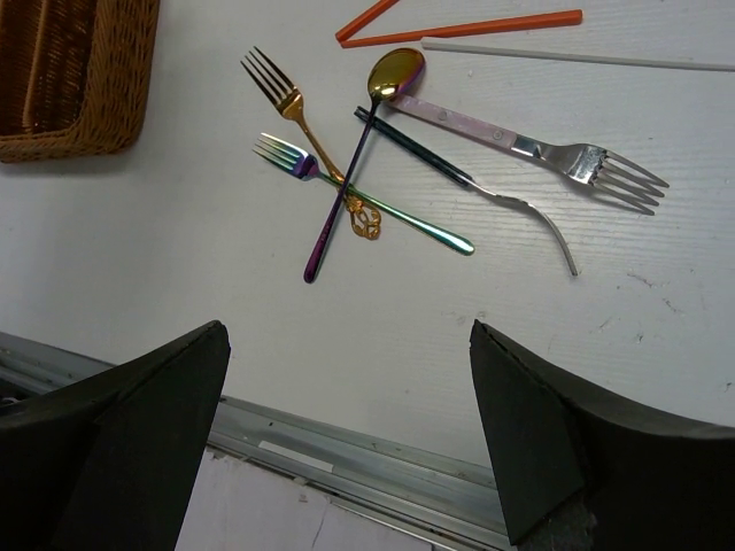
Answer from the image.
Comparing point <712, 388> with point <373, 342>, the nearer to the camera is point <712, 388>.
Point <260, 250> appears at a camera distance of 41 cm.
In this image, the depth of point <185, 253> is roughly 45 cm.
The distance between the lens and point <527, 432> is 10 cm.
